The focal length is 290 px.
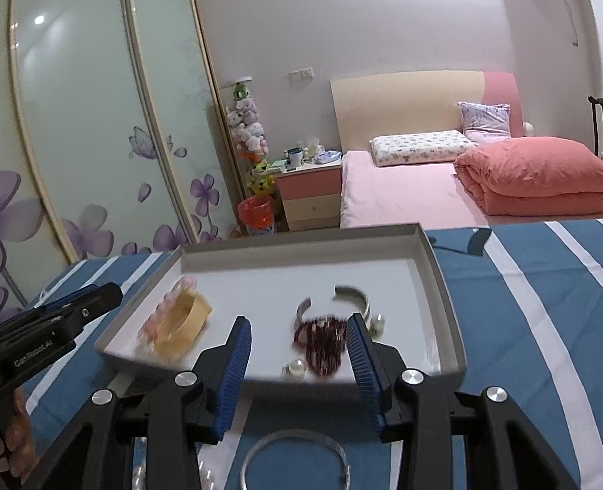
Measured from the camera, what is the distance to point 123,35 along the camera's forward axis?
1.035 metres

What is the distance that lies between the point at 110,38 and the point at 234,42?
43.68 inches

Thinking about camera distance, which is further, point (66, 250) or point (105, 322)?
point (66, 250)

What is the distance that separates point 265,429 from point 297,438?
25mm

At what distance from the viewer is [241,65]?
190.9cm

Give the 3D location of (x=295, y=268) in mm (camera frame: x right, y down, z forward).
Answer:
(-7, 28, 348)

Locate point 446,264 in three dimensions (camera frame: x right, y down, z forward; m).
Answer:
(0.162, 0.021, 0.297)

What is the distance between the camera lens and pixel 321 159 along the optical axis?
1937 mm

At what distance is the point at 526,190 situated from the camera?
81.9 centimetres

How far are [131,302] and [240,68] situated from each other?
2.192 m

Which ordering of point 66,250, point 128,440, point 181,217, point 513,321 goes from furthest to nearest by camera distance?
point 181,217, point 66,250, point 513,321, point 128,440

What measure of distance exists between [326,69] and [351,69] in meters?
0.182

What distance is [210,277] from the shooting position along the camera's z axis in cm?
36.9

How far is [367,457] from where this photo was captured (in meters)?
0.142

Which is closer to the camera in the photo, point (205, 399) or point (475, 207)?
point (205, 399)

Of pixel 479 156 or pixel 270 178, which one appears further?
pixel 270 178

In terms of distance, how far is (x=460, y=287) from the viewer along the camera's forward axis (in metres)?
0.259

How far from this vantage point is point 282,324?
0.269 m

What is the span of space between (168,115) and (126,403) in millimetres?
1787

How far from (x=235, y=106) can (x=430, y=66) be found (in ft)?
4.831

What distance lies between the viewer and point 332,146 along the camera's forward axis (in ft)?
6.959

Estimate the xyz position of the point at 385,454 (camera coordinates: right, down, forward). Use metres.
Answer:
(0.053, 0.130, 0.140)

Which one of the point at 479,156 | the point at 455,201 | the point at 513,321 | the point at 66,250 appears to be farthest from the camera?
the point at 455,201
